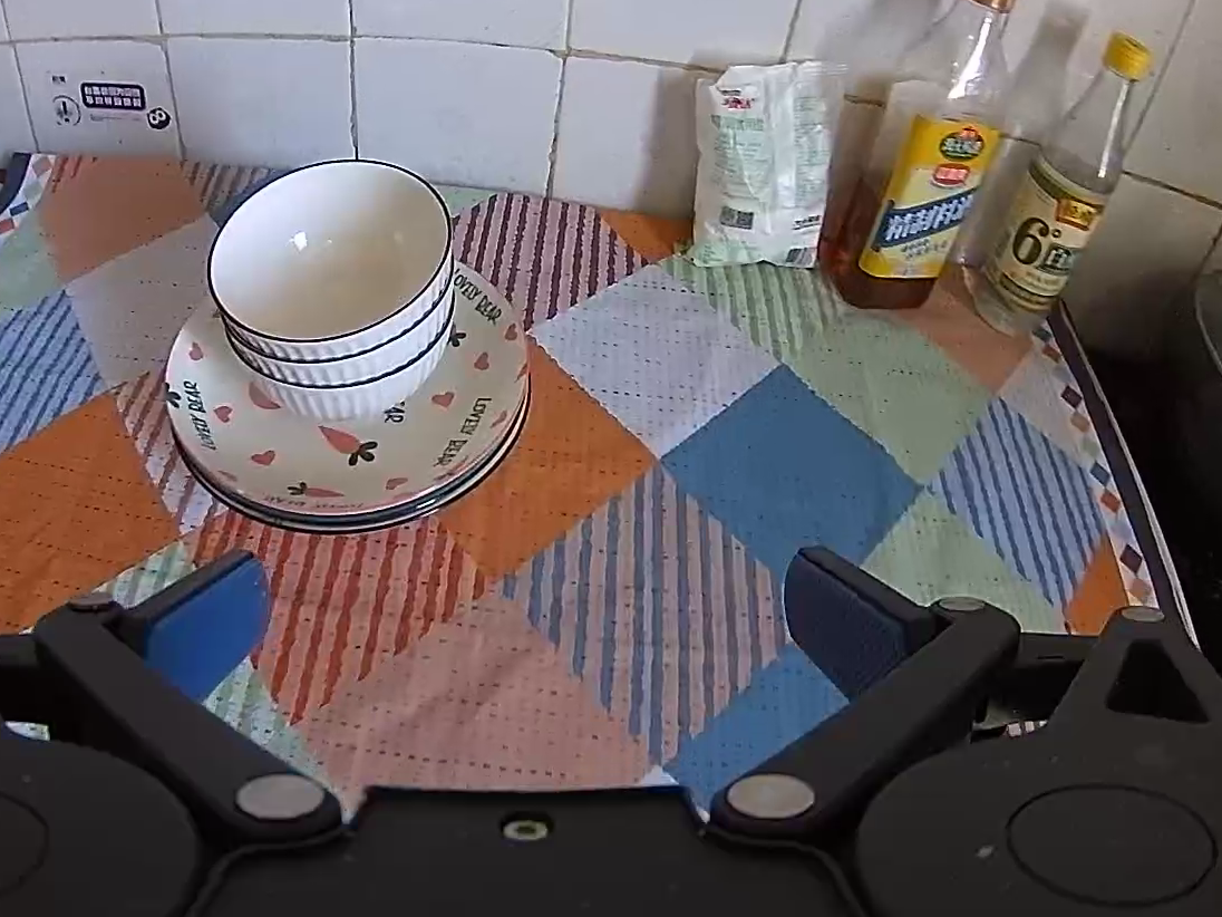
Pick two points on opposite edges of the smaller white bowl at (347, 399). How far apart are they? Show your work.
Physical size ≈ 8.7 cm
Opposite edges: (280, 402), (440, 364)
Apparent size = √((440 − 280)² + (402 − 364)²) = 164 px
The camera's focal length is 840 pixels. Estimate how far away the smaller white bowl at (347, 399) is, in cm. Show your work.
Depth = focal length × physical size / apparent size = 840 × 8.7 / 164 = 44.6 cm
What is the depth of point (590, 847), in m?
0.05
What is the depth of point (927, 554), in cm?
43.3
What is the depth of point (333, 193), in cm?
41.9
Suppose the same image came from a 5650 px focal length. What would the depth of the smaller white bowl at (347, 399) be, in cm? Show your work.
Depth = focal length × physical size / apparent size = 5650 × 8.7 / 164 = 299.7 cm
